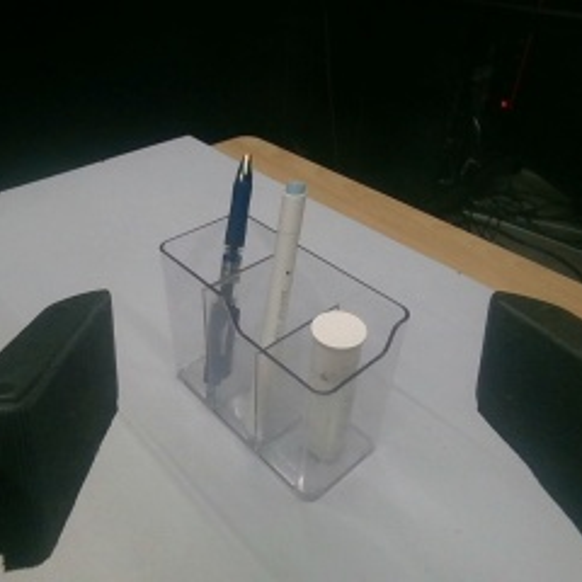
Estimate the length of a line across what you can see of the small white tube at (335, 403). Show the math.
True span ~ 7.4 cm
Opposite edges: (332, 459), (340, 312)
Span in pixels = sqrt((340 - 332)**2 + (459 - 312)**2) = 147 px
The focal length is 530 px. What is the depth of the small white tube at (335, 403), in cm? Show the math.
Distance = focal length * true span / span in pixels = 530 * 7.4 / 147 = 26.7 cm
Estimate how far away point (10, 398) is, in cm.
6.4
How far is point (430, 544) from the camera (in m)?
0.261
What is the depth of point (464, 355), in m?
0.368
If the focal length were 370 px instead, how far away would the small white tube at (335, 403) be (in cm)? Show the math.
Distance = focal length * true span / span in pixels = 370 * 7.4 / 147 = 18.6 cm
